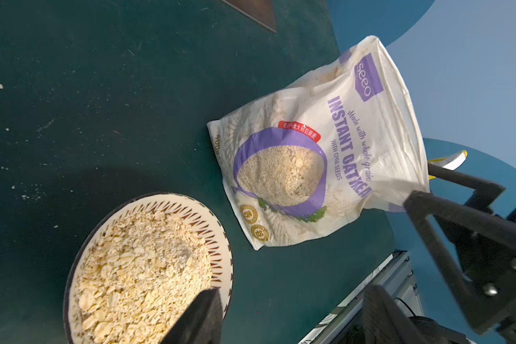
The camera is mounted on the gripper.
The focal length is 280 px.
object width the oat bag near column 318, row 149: 12.2 centimeters
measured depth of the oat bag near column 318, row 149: 22.8 centimeters
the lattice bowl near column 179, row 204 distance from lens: 21.9 centimeters
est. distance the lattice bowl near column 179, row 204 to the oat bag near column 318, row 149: 11.8 centimeters
